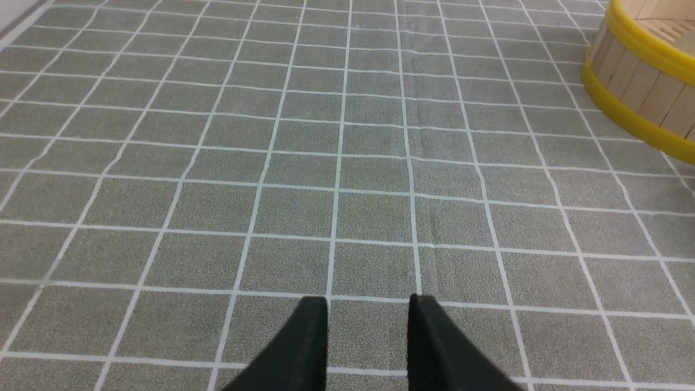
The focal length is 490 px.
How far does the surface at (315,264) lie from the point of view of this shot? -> roughly 0.270 m
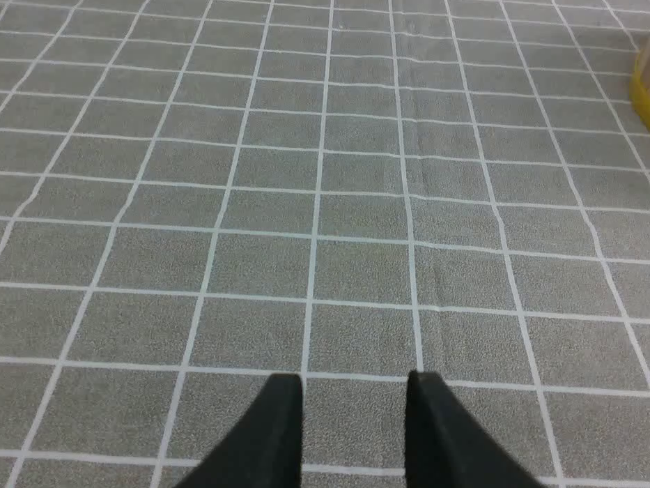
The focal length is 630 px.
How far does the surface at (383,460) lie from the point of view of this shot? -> roughly 0.229 m
